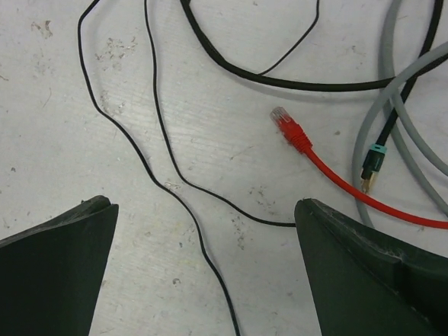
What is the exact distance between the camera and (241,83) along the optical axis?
0.930ft

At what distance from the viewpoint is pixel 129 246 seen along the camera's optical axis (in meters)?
0.280

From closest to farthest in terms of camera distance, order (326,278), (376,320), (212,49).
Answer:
(376,320), (326,278), (212,49)

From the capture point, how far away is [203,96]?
283 mm

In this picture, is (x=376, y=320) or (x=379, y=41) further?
(x=379, y=41)

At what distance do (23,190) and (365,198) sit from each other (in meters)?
0.284

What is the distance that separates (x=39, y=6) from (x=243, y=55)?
7.37 inches

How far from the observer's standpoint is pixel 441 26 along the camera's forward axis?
28.5cm

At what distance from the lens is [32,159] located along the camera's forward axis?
28.1cm

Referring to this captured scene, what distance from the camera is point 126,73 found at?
283 millimetres

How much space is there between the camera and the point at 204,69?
283mm

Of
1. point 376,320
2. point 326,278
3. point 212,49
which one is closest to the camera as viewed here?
point 376,320

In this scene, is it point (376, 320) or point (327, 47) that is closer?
point (376, 320)

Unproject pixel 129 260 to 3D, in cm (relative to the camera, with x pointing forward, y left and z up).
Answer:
(28.0, 8.0, -7.9)

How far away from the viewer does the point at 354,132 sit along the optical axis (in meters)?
0.284

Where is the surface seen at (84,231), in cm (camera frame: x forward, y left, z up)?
(11.2, 4.8, -2.2)

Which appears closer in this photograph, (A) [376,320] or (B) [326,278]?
(A) [376,320]

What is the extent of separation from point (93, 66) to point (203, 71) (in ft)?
0.316

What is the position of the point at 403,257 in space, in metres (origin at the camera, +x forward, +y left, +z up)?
(0.082, -0.043, -0.022)

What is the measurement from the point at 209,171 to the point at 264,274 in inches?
3.86

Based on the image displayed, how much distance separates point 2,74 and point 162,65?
143 millimetres

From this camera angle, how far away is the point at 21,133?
0.923 feet

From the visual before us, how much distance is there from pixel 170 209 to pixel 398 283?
0.737ft
